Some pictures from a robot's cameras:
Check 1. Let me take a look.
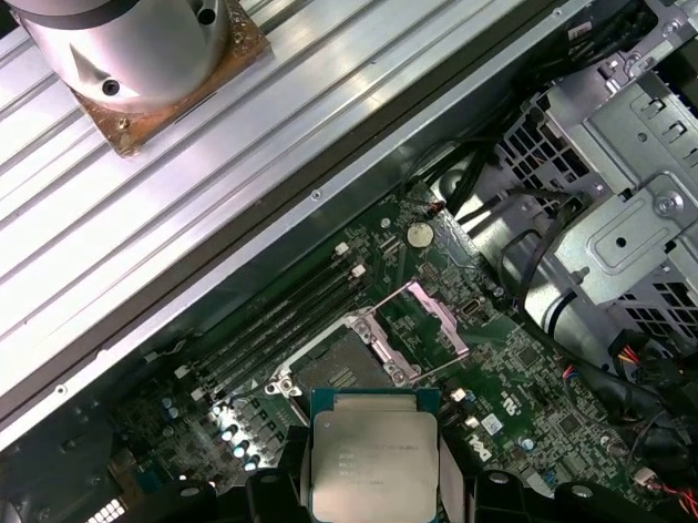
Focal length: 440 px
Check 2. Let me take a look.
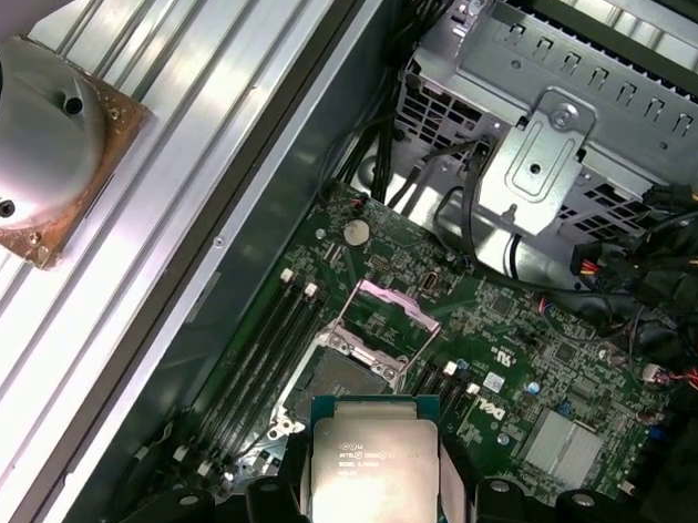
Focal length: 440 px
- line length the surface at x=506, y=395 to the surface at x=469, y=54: 23.6 centimeters
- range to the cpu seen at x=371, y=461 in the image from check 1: 14.2 centimeters
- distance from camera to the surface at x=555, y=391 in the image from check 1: 32.7 centimeters
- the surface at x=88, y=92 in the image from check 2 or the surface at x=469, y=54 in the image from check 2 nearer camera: the surface at x=469, y=54 in the image from check 2
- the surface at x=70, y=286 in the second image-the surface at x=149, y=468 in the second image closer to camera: the surface at x=149, y=468 in the second image
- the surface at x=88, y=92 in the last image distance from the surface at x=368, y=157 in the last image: 22.9 centimeters
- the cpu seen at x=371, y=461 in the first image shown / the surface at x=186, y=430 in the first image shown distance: 23.5 centimeters
